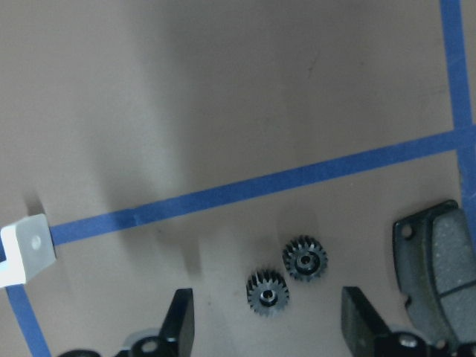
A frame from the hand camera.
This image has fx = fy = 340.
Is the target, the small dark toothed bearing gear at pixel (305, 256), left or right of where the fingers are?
right

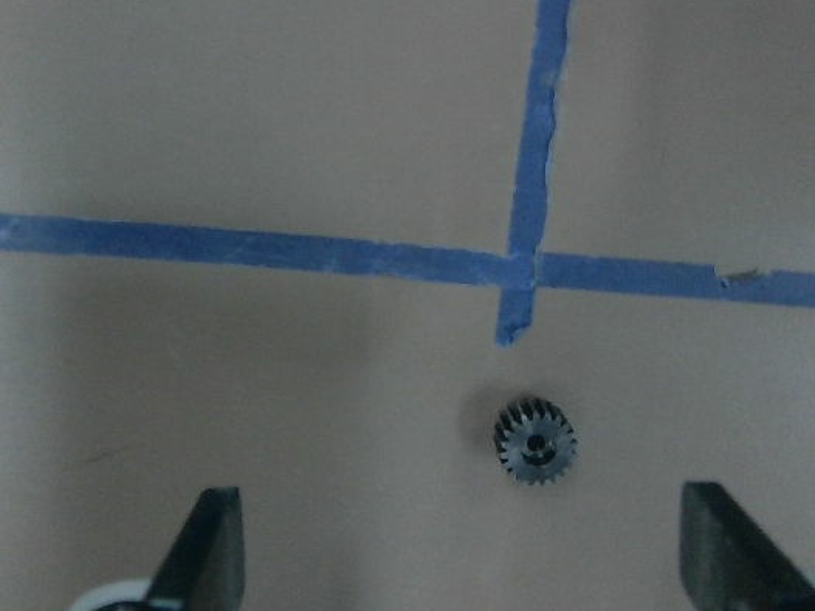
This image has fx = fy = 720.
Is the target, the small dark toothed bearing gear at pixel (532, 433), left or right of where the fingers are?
right

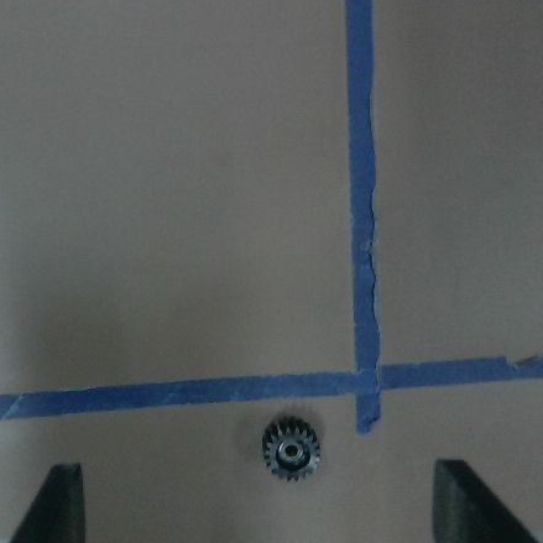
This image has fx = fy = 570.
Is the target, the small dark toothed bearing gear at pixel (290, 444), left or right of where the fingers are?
right

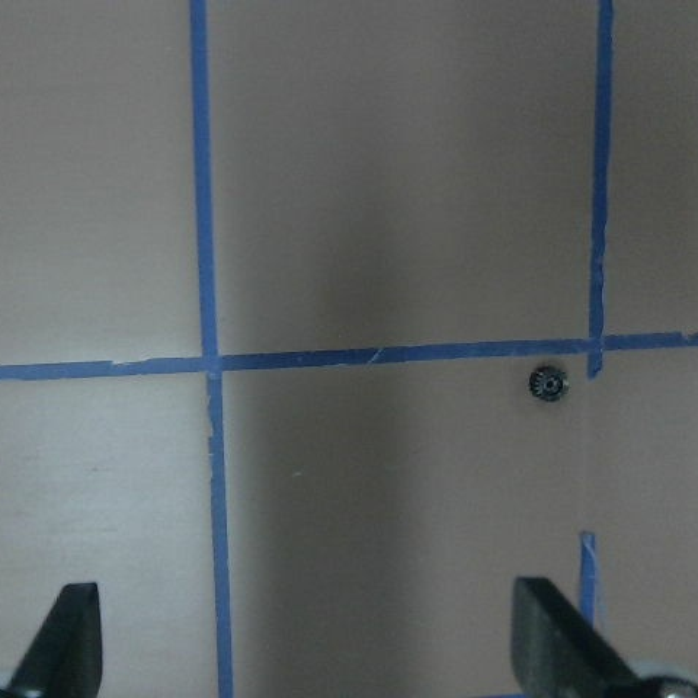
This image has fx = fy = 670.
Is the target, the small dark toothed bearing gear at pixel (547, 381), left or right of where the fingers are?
right

